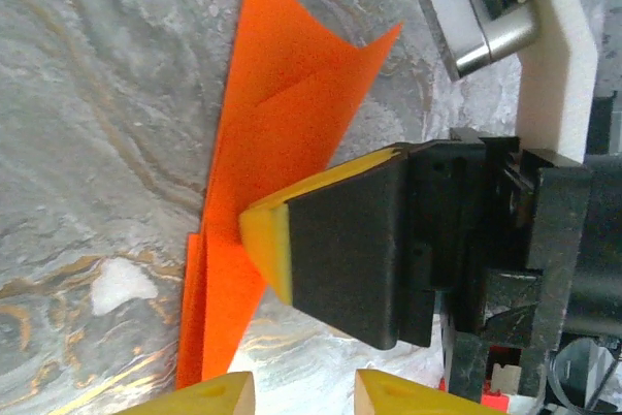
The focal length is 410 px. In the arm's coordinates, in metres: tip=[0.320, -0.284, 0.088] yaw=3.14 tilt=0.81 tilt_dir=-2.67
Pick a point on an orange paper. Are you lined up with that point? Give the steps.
Orange paper: at (299, 82)
Going straight down, the gripper lands at: (166, 321)
Gap right in the image ~ 0.062 m
Gap up in the image ~ 0.093 m
Image right, in the arm's axes = (cos(yaw), sin(yaw)) = (cos(3.14), sin(3.14)) = (-1.000, 0.002)
Image up, in the arm's axes = (-sin(yaw), cos(yaw)) = (-0.002, -1.000)
Move = gap right * image right + gap up * image up = 0.062 * (-1.000, 0.002) + 0.093 * (-0.002, -1.000) = (-0.062, -0.093) m
Target = tip + move = (0.320, -0.284) + (-0.062, -0.093) = (0.258, -0.377) m
Distance to move = sqrt((-0.062)**2 + (-0.093)**2) = 0.112 m
Lined up (within 0.02 m)? 0.112 >= 0.02, so no
